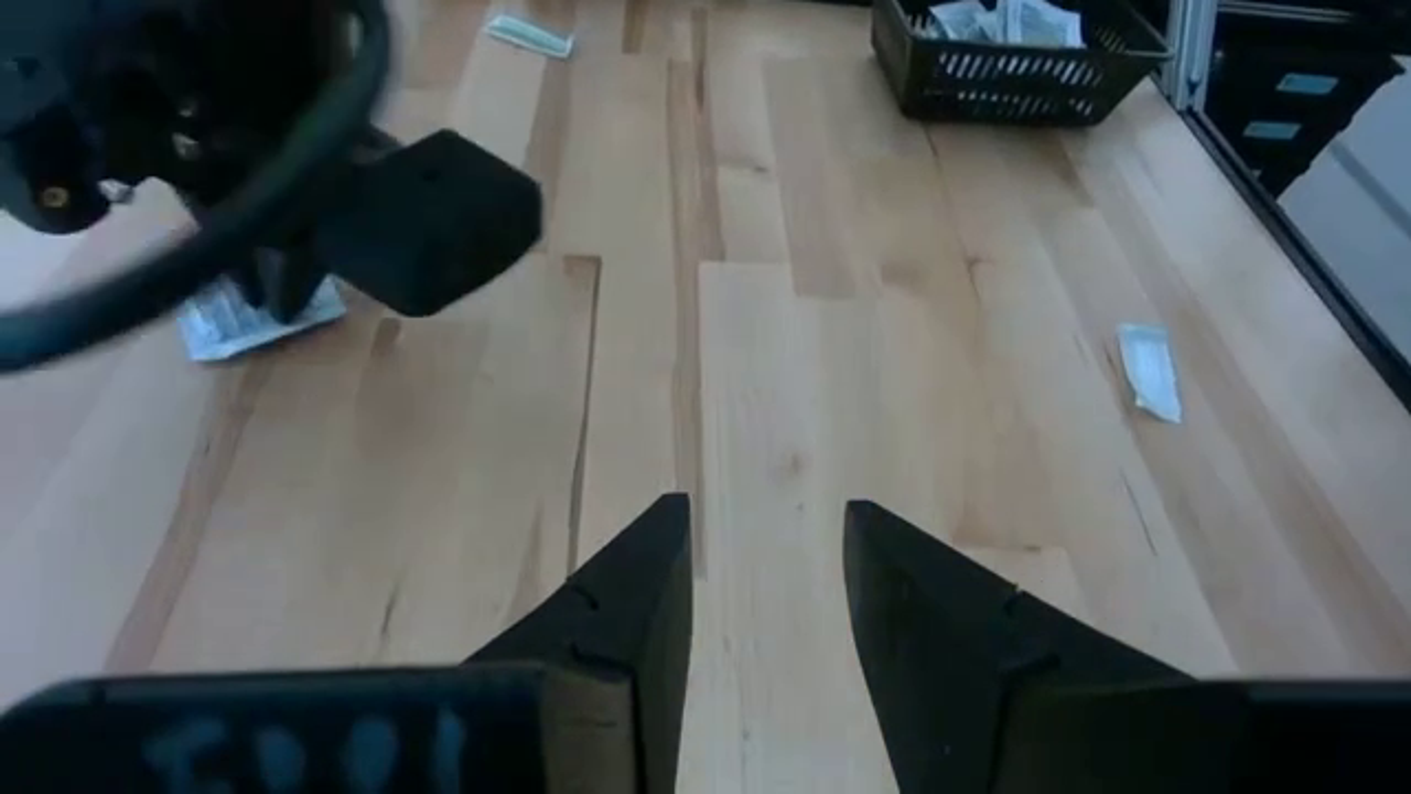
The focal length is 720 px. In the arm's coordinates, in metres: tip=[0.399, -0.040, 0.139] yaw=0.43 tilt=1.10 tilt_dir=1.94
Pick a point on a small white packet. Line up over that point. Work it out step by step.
Small white packet: pixel (1143, 340)
Where the gripper would land: (702, 769)
Gap right in the image ≈ 0.201 m
Gap up in the image ≈ 0.183 m
Image right, in the arm's axes = (cos(yaw), sin(yaw)) = (cos(0.43), sin(0.43)) = (0.909, 0.417)
Image up, in the arm's axes = (-sin(yaw), cos(yaw)) = (-0.417, 0.909)
Move = gap right · image right + gap up · image up = 0.201 · (0.909, 0.417) + 0.183 · (-0.417, 0.909) = (0.106, 0.250) m
Goal = tip + move = (0.399, -0.040) + (0.106, 0.250) = (0.505, 0.210) m
Length of the move = √(0.106² + 0.250²) = 0.272 m
Lined up already (within 0.02 m)? 0.272 ≥ 0.02, so no
